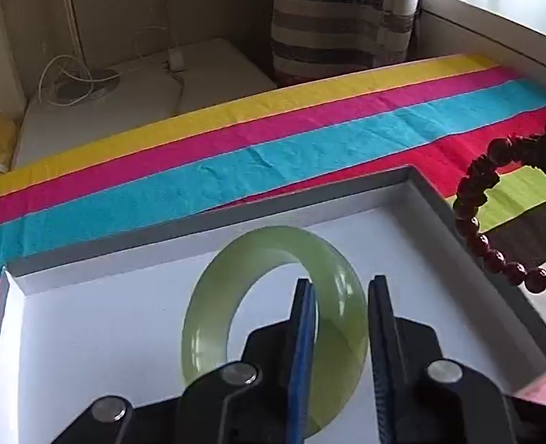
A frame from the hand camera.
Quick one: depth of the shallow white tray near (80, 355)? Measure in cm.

about 22.7 cm

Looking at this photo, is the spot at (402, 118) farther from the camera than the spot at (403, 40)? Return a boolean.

false

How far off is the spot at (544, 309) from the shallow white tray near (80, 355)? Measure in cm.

about 27.9 cm

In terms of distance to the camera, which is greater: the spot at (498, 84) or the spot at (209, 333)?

the spot at (498, 84)

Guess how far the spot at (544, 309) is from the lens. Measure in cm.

about 22.1 cm

